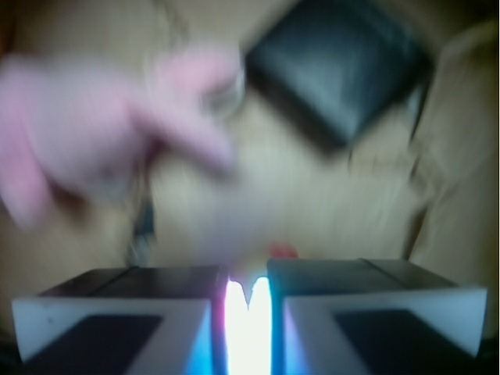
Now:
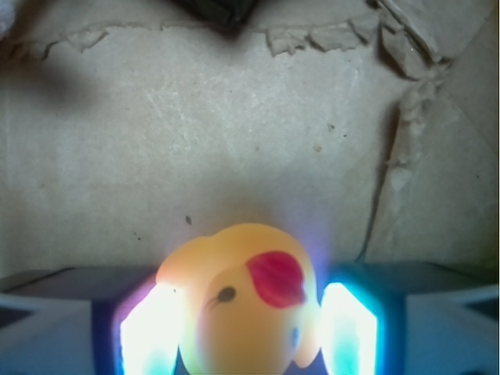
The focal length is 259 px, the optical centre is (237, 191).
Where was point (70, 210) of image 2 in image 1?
[217, 246]
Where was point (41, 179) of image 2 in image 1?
[200, 224]
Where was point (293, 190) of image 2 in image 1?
[352, 250]
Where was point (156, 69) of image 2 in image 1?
[282, 169]
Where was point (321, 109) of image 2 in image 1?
[373, 206]
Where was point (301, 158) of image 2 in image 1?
[358, 233]
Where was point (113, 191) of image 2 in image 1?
[246, 238]
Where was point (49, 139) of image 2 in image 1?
[209, 201]
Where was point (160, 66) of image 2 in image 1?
[284, 168]
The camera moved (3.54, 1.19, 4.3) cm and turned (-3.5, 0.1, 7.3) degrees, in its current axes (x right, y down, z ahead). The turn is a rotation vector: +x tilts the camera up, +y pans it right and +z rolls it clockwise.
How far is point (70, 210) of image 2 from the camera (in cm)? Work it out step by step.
Same point in image 1: (217, 246)
Lens distortion: too large to triangulate
Depth ≈ 6.2 cm
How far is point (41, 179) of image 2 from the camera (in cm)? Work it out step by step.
Same point in image 1: (200, 224)
Lens distortion: too large to triangulate
Depth ≈ 6.2 cm
